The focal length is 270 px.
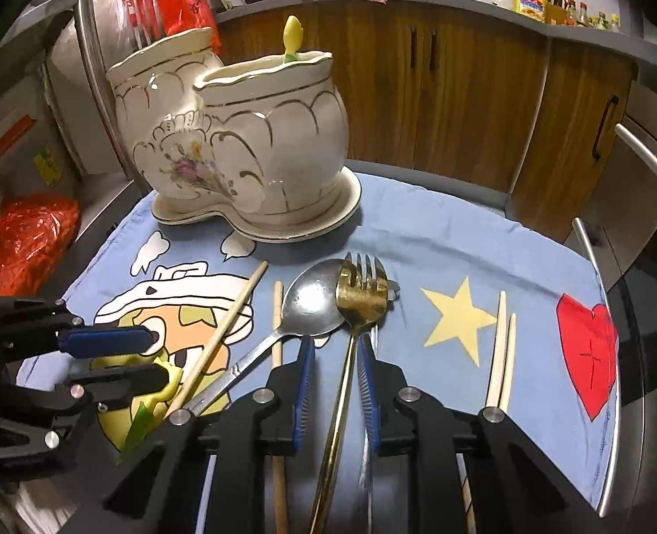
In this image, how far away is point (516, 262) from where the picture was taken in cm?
15.9

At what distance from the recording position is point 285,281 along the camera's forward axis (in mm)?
171

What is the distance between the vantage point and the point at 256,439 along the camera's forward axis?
60mm

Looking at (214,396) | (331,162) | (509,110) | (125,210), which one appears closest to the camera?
(214,396)

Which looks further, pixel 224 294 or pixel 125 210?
pixel 125 210

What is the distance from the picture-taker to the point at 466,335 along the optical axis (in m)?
0.135

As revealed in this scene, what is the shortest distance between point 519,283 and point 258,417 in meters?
0.171

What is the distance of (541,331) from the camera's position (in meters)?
0.127

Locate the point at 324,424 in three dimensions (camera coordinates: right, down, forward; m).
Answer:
(-0.002, 0.074, 0.114)

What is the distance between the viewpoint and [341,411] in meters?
0.116

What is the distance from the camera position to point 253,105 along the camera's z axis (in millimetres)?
109

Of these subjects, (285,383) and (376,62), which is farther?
(376,62)

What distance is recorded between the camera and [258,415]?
2.75 inches

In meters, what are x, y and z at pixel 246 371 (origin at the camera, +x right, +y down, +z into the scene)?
(-0.044, 0.055, 0.133)

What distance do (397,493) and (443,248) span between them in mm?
147

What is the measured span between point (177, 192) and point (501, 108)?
0.953 meters

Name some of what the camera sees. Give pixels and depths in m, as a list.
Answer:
- silver spoon (312, 304): 0.147 m
- blue cloth (448, 234): 0.176 m
- gold fork (361, 292): 0.142 m
- ceramic holder (265, 150): 0.123 m

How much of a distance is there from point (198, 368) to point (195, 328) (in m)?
0.029
